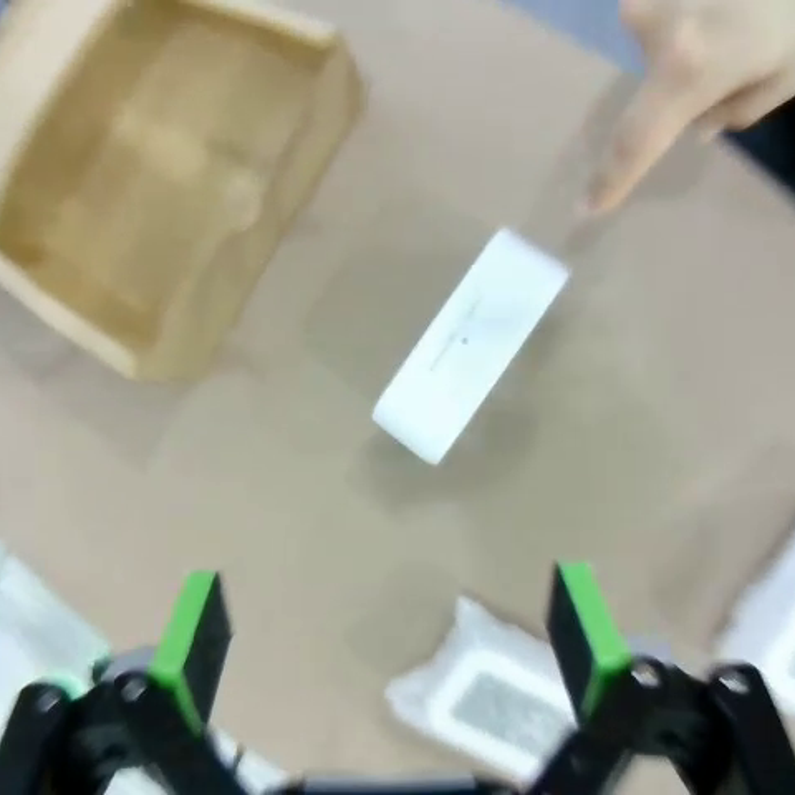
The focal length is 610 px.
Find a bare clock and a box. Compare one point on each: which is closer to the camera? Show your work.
Bare clock: at (471, 345), depth ≈ 32.3 cm
Box: at (148, 183), depth ≈ 42.3 cm
Depths: 32.3 < 42.3
Closer to the camera: bare clock
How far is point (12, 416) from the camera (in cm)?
45.4
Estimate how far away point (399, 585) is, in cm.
40.9
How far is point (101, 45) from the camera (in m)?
0.36
